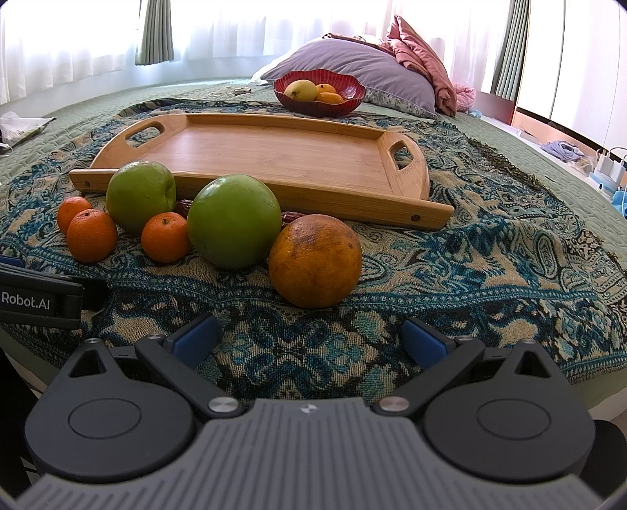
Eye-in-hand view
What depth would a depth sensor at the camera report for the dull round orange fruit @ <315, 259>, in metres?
0.141
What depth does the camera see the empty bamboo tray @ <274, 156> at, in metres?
0.318
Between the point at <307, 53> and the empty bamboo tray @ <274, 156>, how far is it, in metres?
0.935
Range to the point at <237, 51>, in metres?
1.445
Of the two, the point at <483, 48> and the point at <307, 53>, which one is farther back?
point at <483, 48>
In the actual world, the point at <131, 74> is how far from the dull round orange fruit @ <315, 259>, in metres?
1.972
